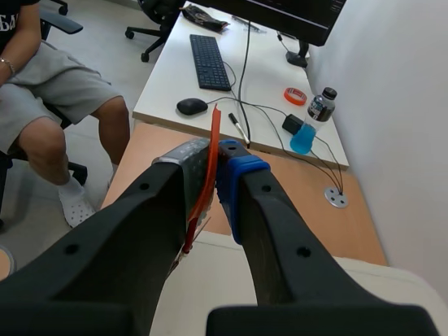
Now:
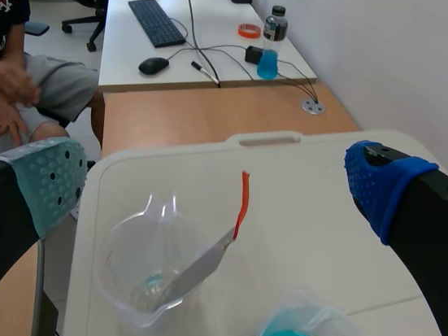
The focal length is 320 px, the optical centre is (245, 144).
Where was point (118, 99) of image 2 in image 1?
[146, 130]
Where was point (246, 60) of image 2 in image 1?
[283, 127]
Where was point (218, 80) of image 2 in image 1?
[249, 140]
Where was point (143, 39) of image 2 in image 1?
[191, 76]
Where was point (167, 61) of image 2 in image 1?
[206, 105]
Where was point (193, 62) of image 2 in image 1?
[230, 113]
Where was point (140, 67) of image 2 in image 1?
[178, 105]
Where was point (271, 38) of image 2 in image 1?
[315, 117]
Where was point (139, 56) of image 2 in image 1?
[181, 92]
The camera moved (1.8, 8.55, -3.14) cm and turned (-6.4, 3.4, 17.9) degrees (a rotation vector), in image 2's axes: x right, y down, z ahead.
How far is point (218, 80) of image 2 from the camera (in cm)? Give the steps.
Same point in image 1: (249, 140)
Lens distortion: small
Without the rotation = (249, 140) rotated by (6.4, -3.4, -17.9) degrees = (223, 107)
Disparity in y = 107 − 80 = 27 px
Pixels from centre = 107 − 144 = -37 px
Depth = (focal length × move down − pixels from centre × move ahead) ÷ disparity = (320 × 8.55 − (-37) × (-3.14)) ÷ 27 = (2736 − 116.18) ÷ 27 = 2619.82 ÷ 27 = 97.0 cm
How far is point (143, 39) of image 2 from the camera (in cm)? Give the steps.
Same point in image 1: (191, 76)
Lens distortion: small
Without the rotation = (191, 76) rotated by (6.4, -3.4, -17.9) degrees = (145, 61)
Disparity in y = 61 − 39 = 22 px
Pixels from centre = 61 − 144 = -83 px
Depth = (focal length × move down − pixels from centre × move ahead) ÷ disparity = (320 × 8.55 − (-83) × (-3.14)) ÷ 22 = (2736 − 260.62) ÷ 22 = 2475.38 ÷ 22 = 112.5 cm
